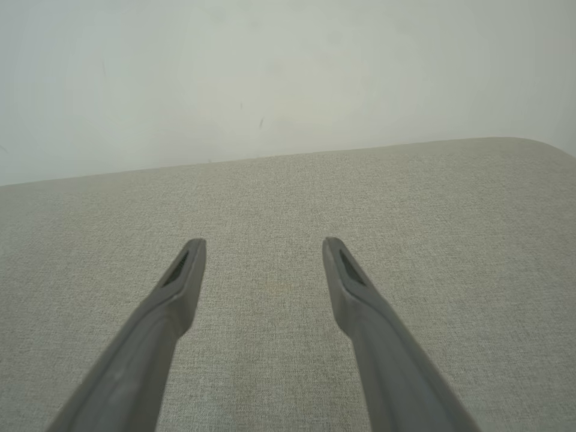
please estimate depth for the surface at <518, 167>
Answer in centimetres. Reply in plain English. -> 34.8cm, roughly.
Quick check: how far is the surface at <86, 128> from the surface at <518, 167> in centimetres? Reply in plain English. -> My estimate is 70.1cm.
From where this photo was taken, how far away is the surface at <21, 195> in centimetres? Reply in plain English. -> The surface at <21, 195> sits about 39.9cm away.
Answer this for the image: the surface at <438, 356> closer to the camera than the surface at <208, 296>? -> yep
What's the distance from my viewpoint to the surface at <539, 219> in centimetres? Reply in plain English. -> Somewhere near 27.0cm.
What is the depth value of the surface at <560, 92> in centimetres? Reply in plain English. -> Depth: 50.6cm.
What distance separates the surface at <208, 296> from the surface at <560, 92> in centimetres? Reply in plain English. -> Roughly 66.2cm in a straight line.
